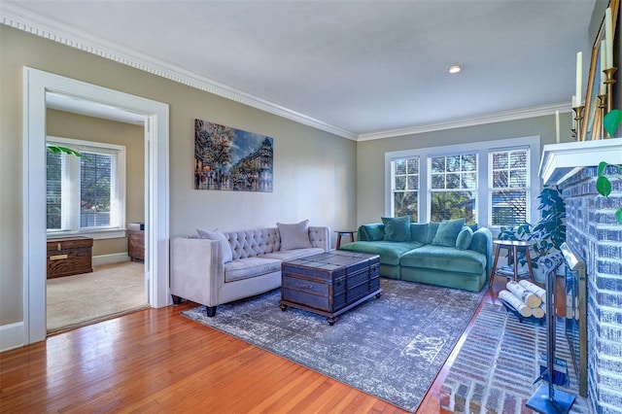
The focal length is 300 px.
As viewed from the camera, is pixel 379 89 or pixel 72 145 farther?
pixel 72 145

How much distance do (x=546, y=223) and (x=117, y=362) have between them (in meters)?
4.70

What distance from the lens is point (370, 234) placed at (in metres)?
5.41

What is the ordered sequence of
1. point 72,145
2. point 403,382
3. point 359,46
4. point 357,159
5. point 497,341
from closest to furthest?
1. point 403,382
2. point 497,341
3. point 359,46
4. point 72,145
5. point 357,159

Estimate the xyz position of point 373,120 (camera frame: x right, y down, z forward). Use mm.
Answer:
(1159, -1608, 5555)

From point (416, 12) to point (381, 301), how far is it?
2874 mm

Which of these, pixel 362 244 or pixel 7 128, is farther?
pixel 362 244

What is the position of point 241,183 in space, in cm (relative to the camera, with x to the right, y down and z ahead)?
(-99, -34, 430)

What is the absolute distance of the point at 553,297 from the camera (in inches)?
69.4

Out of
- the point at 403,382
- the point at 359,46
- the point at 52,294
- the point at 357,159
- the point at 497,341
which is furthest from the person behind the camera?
the point at 357,159

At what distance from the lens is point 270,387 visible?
1.91 metres

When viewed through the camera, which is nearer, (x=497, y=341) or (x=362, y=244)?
(x=497, y=341)

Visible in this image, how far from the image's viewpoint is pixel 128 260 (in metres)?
5.96

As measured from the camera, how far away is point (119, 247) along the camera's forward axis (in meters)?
5.91

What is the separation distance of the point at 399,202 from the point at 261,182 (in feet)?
10.4

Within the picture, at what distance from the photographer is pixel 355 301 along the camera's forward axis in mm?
3180

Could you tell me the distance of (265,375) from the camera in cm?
204

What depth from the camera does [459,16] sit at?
244cm

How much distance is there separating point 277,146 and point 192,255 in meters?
2.38

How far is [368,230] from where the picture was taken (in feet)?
17.8

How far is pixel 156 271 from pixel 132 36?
2384 mm

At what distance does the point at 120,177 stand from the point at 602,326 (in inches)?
275

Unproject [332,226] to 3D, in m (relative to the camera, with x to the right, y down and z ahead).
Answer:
(0.45, 0.41, 6.22)
